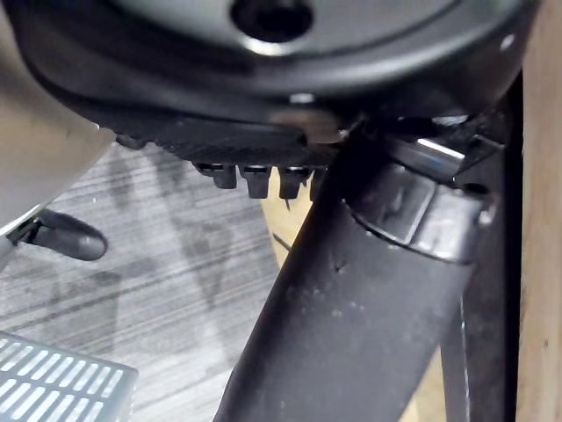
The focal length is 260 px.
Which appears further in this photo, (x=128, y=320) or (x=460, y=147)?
(x=128, y=320)

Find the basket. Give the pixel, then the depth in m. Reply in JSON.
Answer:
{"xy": [53, 383], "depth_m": 0.249}

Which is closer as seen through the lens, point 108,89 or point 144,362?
point 108,89

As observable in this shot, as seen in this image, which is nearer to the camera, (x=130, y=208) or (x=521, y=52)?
(x=521, y=52)

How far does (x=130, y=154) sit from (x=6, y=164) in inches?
20.44

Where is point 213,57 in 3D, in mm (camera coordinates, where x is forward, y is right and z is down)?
(41, -12, -26)

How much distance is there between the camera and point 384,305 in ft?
0.174

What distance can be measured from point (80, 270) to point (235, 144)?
2.252 ft

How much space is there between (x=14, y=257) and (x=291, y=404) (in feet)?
2.431

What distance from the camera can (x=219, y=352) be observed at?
70.6 cm

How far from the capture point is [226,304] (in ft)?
2.249

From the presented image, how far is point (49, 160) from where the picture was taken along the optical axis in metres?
0.124

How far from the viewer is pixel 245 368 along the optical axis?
6.2 centimetres

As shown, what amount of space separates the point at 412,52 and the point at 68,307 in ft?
2.521

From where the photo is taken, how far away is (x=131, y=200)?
0.574 metres

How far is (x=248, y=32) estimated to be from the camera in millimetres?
39

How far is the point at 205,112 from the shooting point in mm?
49

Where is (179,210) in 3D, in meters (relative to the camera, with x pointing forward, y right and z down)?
(0.607, -0.263, -0.033)
